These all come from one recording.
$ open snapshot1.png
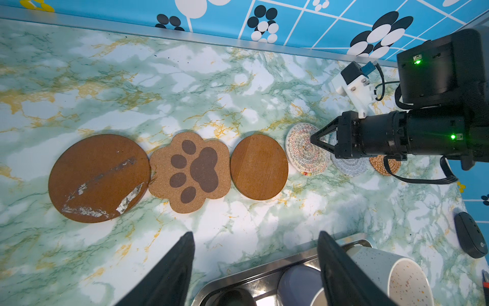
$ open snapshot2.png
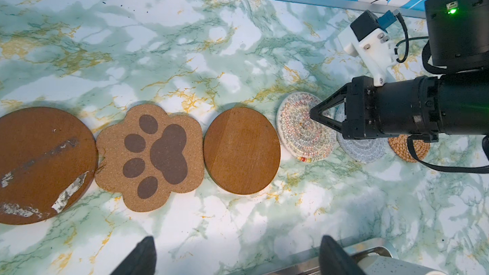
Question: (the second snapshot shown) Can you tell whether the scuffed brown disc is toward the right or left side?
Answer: Left

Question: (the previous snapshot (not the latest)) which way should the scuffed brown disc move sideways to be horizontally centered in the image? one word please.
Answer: Right

